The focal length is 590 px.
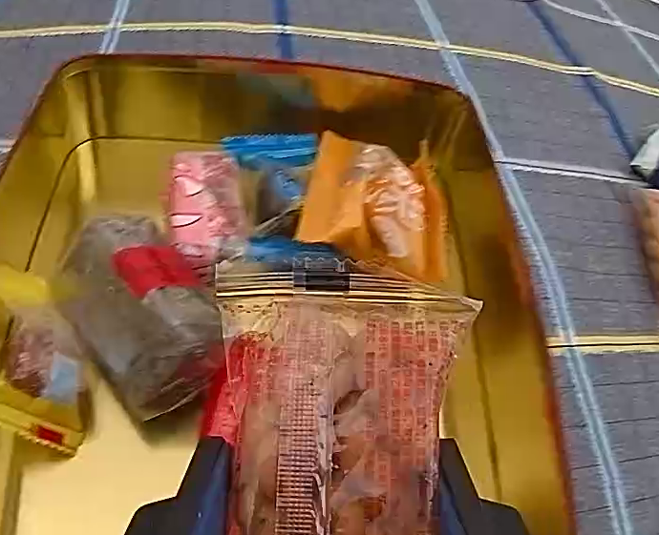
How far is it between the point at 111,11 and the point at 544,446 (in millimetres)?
348

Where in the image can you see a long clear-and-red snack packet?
(334, 487)

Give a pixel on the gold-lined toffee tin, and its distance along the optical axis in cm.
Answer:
(48, 192), 21.9 cm

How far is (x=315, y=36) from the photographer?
1.124ft

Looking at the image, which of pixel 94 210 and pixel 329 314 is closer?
pixel 329 314

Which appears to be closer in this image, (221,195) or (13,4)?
(221,195)

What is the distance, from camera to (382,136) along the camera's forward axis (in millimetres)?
263

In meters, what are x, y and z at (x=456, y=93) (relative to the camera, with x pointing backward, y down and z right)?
(-0.240, -0.075, 0.054)

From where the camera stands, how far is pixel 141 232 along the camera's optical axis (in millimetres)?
186

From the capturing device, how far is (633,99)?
0.38 meters

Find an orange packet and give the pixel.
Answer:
[372, 201]

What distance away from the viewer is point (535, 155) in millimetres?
306

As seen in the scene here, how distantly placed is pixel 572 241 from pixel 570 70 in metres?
0.18

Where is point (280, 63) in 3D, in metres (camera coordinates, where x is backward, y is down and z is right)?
(-0.234, -0.085, -0.020)

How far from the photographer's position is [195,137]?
10.09 inches

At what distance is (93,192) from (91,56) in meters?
0.06

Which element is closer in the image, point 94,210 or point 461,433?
point 461,433

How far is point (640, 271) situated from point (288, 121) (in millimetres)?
187

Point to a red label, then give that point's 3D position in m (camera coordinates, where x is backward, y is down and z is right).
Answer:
(157,269), at (-0.175, 0.000, -0.053)

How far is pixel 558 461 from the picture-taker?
149 millimetres

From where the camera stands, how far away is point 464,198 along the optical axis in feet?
0.78
